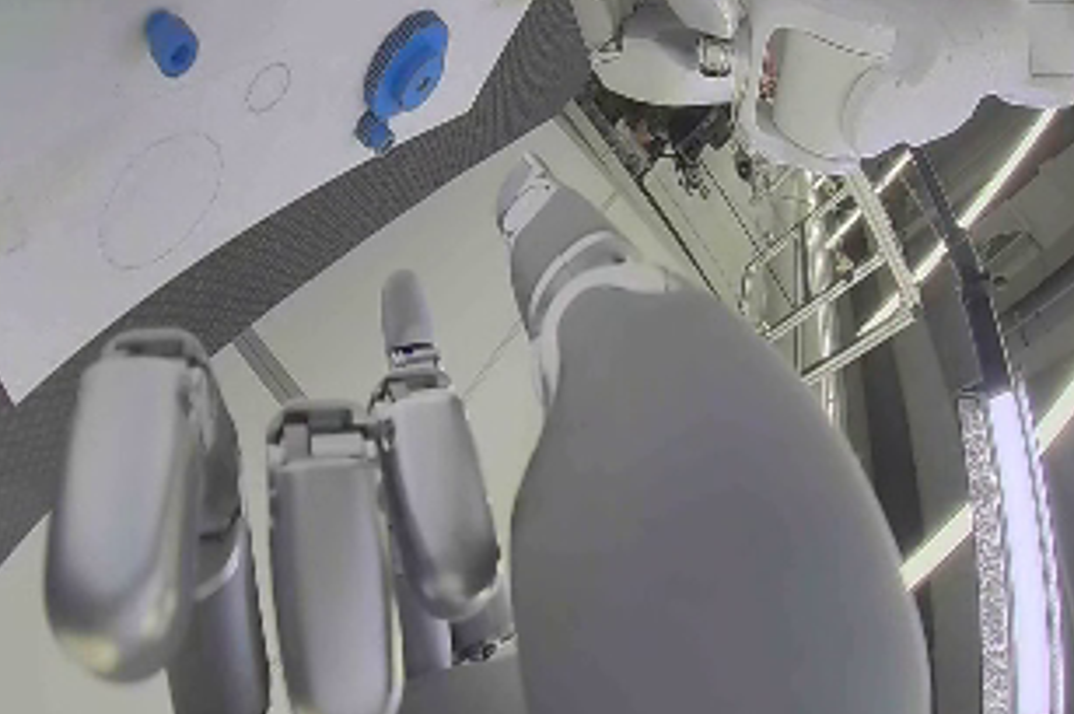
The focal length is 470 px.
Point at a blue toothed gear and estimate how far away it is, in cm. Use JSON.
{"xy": [407, 64], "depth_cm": 25.0}
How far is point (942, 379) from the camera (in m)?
2.142
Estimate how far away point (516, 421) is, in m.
1.287
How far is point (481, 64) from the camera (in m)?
0.373
